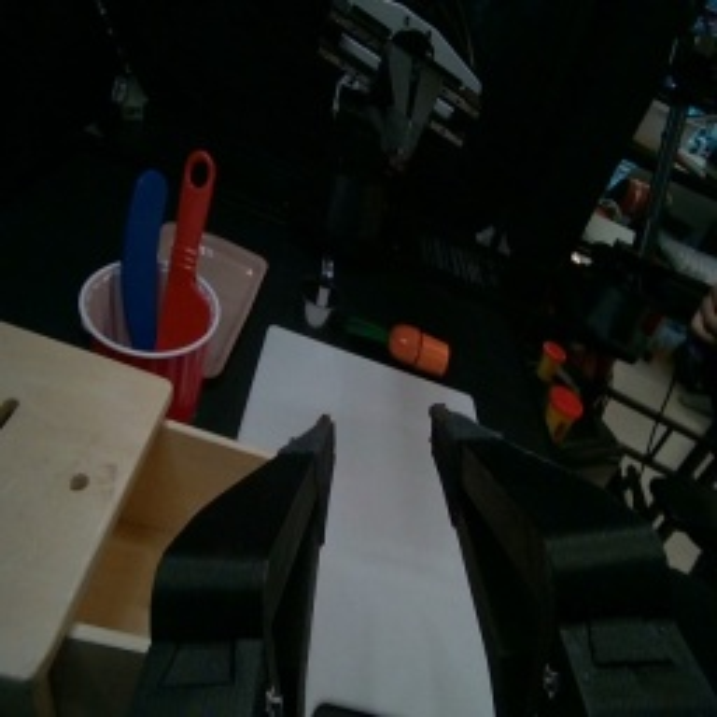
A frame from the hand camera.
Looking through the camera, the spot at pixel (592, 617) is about 7.0 centimetres away.
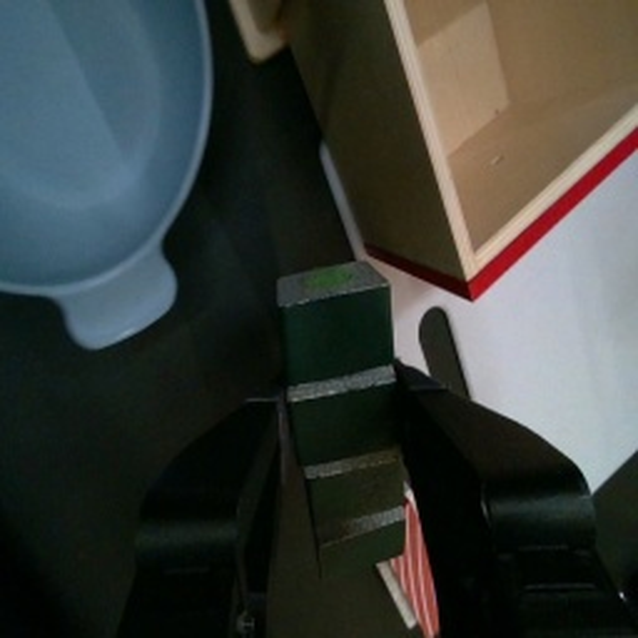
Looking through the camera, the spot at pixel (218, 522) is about 7.1 centimetres away.
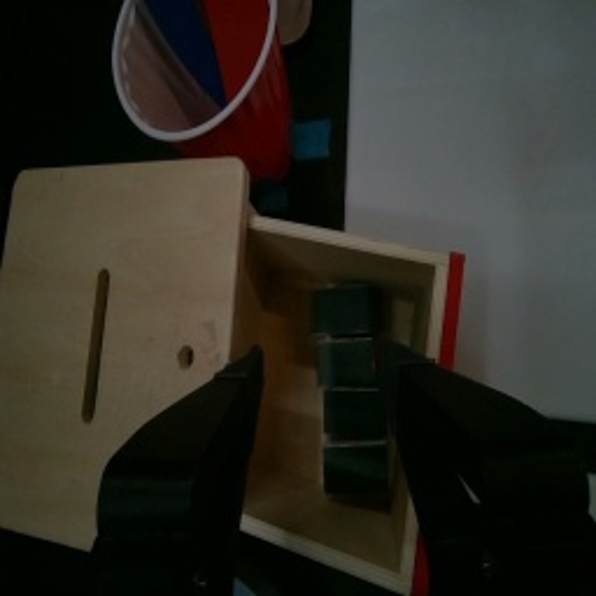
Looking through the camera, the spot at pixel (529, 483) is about 7.0 centimetres away.
